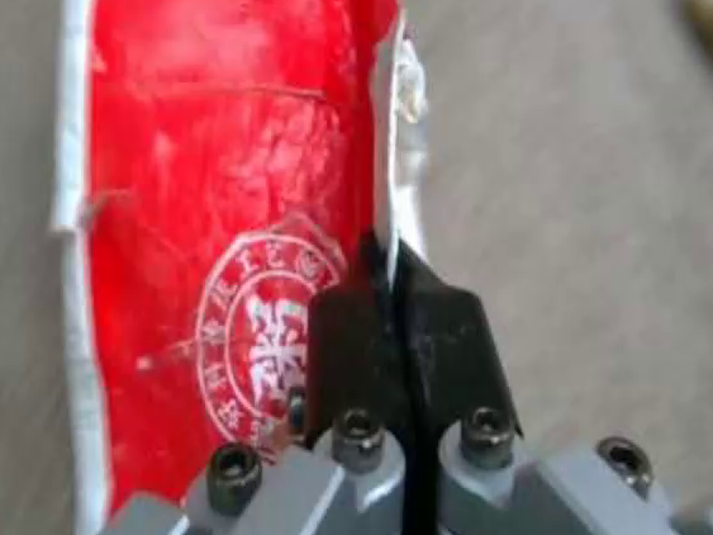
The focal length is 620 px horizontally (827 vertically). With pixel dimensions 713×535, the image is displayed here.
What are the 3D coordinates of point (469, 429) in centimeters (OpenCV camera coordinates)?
(1.7, 1.9, 9.5)

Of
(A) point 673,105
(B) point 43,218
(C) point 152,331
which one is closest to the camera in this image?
(C) point 152,331

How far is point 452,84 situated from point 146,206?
0.651 ft

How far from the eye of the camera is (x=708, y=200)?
46.1 cm

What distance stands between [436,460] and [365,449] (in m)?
0.01

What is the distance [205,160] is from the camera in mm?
153

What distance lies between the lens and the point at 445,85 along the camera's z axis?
1.008ft

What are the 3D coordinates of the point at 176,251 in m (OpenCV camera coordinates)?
(-0.044, -0.003, 0.148)

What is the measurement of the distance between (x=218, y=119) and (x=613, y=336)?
0.813 feet

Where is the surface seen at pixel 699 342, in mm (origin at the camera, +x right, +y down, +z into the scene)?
(209, 35, 383)

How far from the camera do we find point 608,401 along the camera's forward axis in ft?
1.00

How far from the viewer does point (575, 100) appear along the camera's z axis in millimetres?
385

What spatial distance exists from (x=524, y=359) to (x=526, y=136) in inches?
4.13

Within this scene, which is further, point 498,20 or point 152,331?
point 498,20

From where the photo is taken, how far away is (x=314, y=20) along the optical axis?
6.50 inches

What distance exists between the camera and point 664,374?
0.35 m

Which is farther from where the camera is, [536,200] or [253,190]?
[536,200]

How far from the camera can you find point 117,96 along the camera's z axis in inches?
6.00

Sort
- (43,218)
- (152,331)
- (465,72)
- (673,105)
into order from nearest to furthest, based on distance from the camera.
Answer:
(152,331) < (43,218) < (465,72) < (673,105)

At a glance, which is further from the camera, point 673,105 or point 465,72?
point 673,105

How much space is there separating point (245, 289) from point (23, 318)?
0.204ft

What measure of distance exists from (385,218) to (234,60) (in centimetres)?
5.3

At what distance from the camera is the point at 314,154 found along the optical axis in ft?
0.52
